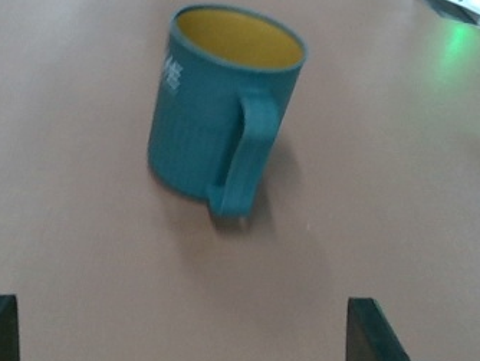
wondering how long the cup is
Report lengths in m. Roughly is fine.
0.12 m.
Estimate how far from the lens the cup is. Report lengths in m. Roughly is fine.
0.30 m.
